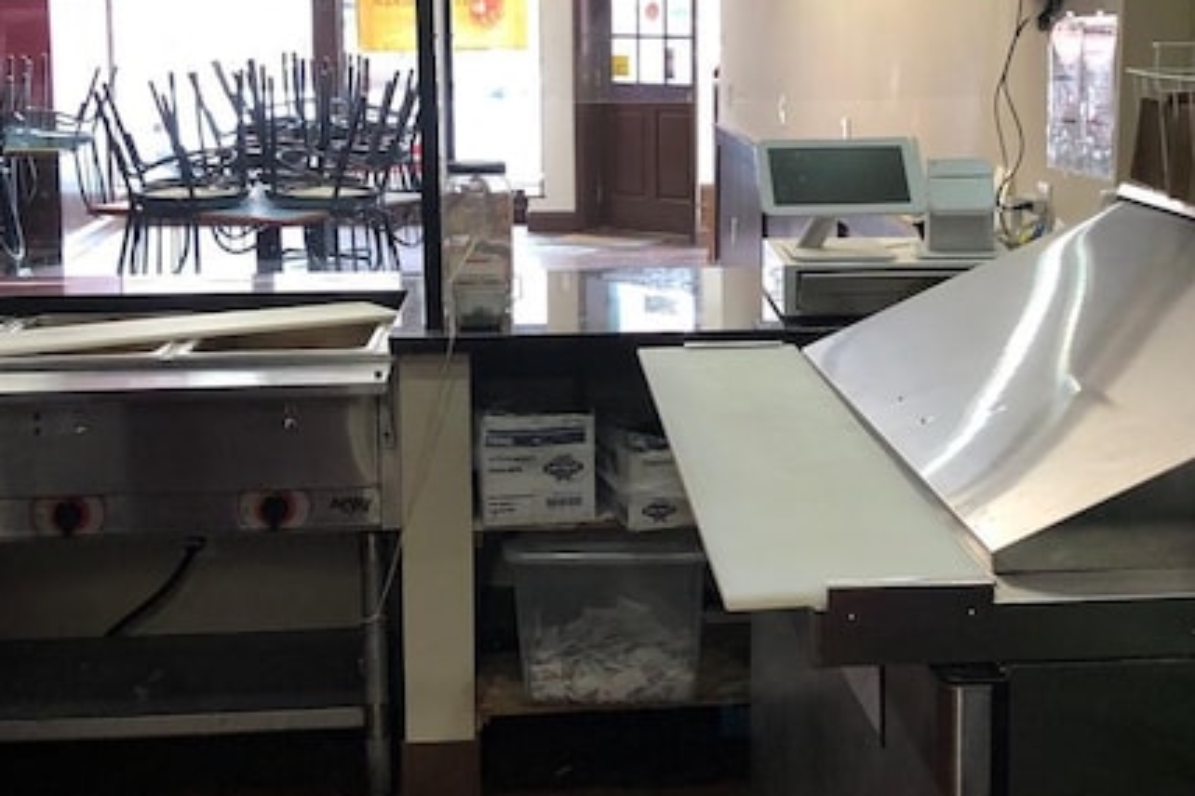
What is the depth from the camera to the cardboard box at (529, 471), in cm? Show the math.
Edges: (476, 471), (597, 471)
True size parallel to the image plane ≈ 20.6 cm
Size in the image = 597 - 476 = 121 px
Focal length ≈ 1740 px
Distance = focal length · true size / size in the image = 1740 · 20.6 / 121 = 296.2 cm
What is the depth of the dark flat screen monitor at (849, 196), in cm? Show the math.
Edges: (760, 192), (923, 192)
True size parallel to the image plane ≈ 28.8 cm
Size in the image = 923 - 760 = 163 px
Distance = focal length · true size / size in the image = 1740 · 28.8 / 163 = 307.4 cm
